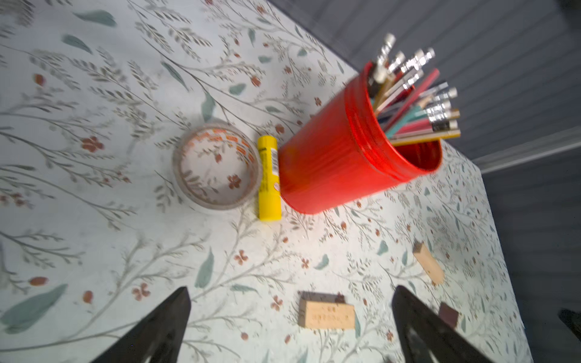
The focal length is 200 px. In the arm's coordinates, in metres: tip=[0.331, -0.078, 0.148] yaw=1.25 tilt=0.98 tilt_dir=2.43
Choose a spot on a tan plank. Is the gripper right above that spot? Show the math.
Tan plank: pixel (326, 315)
Where the gripper would land: (220, 288)
Offset right in the picture ≈ 0.122 m
Offset up in the picture ≈ -0.029 m
Picture right, in the arm's axes = (cos(yaw), sin(yaw)) = (cos(1.25), sin(1.25)) = (0.315, 0.949)
Picture up, in the arm's axes = (-sin(yaw), cos(yaw)) = (-0.949, 0.315)
Move = offset right * picture right + offset up * picture up = 0.122 * (0.315, 0.949) + (-0.029) * (-0.949, 0.315) = (0.066, 0.107) m
Target = tip + move = (0.331, -0.078) + (0.066, 0.107) = (0.397, 0.029) m
Distance to move = sqrt(0.066^2 + 0.107^2) = 0.126 m
Lined up (within 0.02 m)? 0.126 >= 0.02, so no
